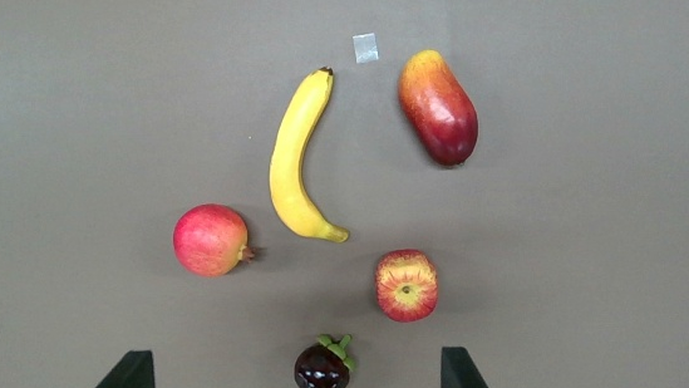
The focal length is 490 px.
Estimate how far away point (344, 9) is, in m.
0.530
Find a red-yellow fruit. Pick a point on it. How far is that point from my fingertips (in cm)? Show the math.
Where the fingertips would meet: at (300, 360), depth ≈ 16.4 cm
Red-yellow fruit: at (434, 102), depth ≈ 47.9 cm
Forward = object depth - fingertip depth = 47.9 - 16.4 = 31.5 cm
Right of the fingertips ≈ 11.2 cm
Down from the fingertips ≈ -13.5 cm
Straight-line distance = √(forward² + right² + down²) = √(31.5² + 11.2² + (-13.5)²) = 36.1 cm
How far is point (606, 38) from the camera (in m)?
0.513
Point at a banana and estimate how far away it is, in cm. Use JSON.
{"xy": [295, 207], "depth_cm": 51.9}
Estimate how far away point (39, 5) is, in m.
0.553
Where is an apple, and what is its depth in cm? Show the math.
Position in the image: (407, 286)
Edges: (406, 249), (406, 322)
Size in pixels = 322 - 249 = 73 px
Real size ≈ 7.3 cm
Depth = focal length × real size / size in pixels = 490 × 7.3 / 73 = 49.0 cm
